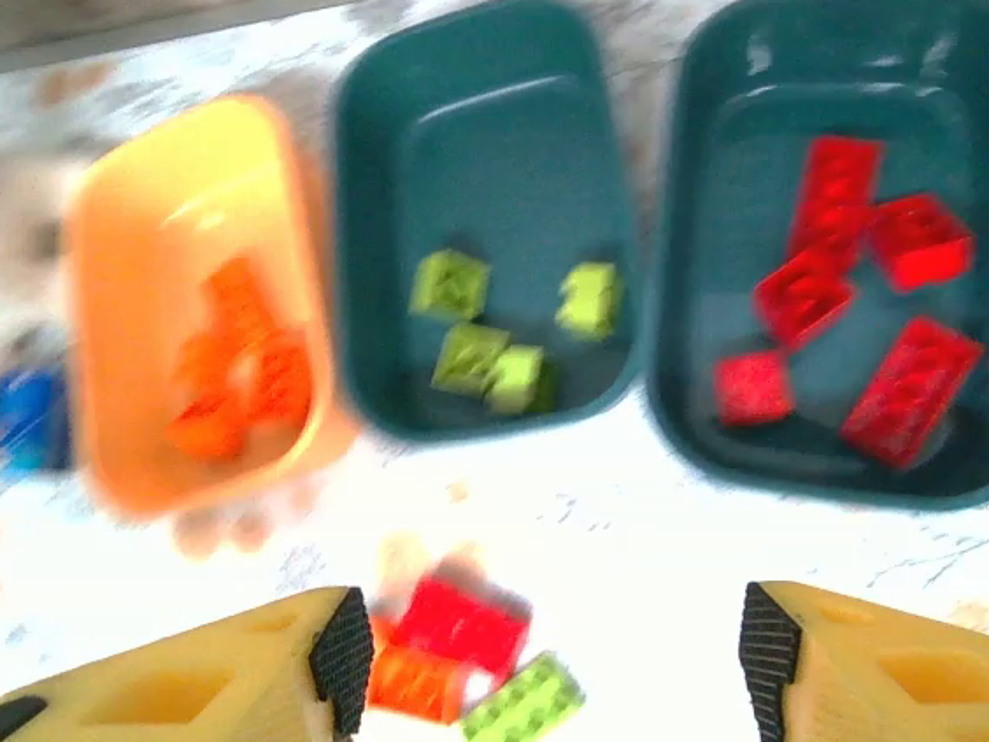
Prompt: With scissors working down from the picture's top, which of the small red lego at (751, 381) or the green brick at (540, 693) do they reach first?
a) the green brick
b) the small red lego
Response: b) the small red lego

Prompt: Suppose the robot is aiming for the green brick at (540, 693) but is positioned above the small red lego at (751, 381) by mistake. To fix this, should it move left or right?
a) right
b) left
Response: b) left

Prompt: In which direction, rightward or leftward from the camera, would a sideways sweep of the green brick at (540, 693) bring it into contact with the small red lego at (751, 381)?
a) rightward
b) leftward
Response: a) rightward

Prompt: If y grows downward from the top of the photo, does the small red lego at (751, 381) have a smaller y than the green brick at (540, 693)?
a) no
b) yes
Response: b) yes

